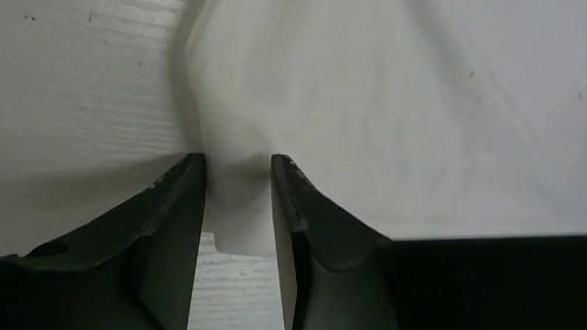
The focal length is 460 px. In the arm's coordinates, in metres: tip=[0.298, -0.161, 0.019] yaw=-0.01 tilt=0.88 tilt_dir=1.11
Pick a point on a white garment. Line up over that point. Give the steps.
White garment: at (414, 30)
Going straight down, the gripper lands at: (224, 160)
Gap right in the picture ≈ 0.084 m
Gap up in the picture ≈ 0.046 m
Picture right, in the arm's axes = (cos(yaw), sin(yaw)) = (cos(-0.01), sin(-0.01)) = (1.000, -0.010)
Picture up, in the arm's axes = (-sin(yaw), cos(yaw)) = (0.010, 1.000)
Move = gap right · picture right + gap up · picture up = 0.084 · (1.000, -0.010) + 0.046 · (0.010, 1.000) = (0.084, 0.045) m
New position = tip + move = (0.298, -0.161) + (0.084, 0.045) = (0.382, -0.116) m
Length of the move = √(0.084² + 0.045²) = 0.095 m
Lined up before the move (within 0.02 m)? 0.095 ≥ 0.02, so no
